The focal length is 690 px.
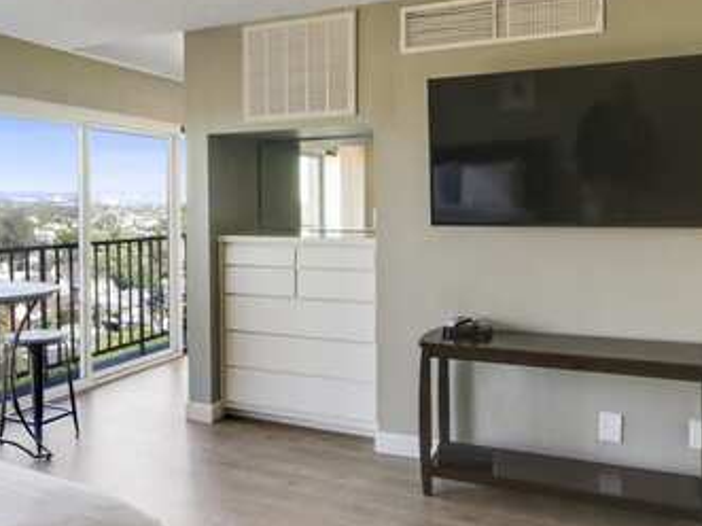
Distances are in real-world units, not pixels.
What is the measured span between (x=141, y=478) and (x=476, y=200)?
2081 mm

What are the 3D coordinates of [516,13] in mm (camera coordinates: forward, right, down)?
(3413, 773, -1198)

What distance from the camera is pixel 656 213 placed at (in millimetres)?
3134

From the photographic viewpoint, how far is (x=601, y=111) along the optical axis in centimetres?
314

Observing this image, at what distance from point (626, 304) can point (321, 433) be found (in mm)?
1737

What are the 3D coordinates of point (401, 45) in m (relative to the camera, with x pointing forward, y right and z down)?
(3.60, 0.25, -1.13)

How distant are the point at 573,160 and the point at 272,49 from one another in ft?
5.65

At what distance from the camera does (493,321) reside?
359 centimetres

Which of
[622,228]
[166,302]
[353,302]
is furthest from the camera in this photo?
[166,302]

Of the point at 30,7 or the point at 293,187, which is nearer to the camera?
the point at 30,7

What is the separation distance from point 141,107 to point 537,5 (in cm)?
322

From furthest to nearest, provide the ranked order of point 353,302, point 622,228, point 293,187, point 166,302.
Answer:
point 166,302 > point 293,187 > point 353,302 > point 622,228

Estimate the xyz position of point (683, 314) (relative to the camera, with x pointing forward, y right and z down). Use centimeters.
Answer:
(333, 141, 21)

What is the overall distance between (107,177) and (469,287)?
2.94 meters

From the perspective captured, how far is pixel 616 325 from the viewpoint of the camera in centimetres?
341

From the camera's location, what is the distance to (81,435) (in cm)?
386

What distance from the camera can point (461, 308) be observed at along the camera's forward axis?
364cm

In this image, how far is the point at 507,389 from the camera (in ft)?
11.7

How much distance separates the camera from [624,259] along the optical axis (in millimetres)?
3377

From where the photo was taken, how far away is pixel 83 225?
4.81 metres

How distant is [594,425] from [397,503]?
0.98 metres

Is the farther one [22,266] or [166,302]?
[166,302]
